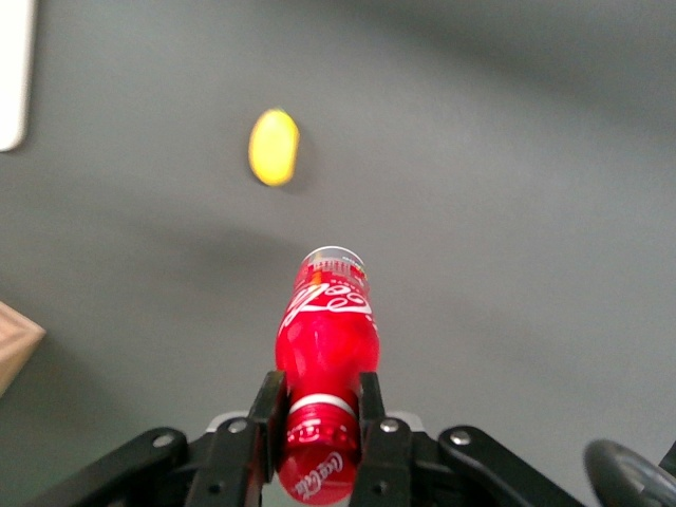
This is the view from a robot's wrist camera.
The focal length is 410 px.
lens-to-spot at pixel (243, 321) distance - 55.0 centimetres.
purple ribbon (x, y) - Not in frame.
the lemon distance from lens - 46.2 centimetres.
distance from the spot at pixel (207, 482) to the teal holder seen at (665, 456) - Teal holder not visible.
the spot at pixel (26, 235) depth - 51.5 centimetres.
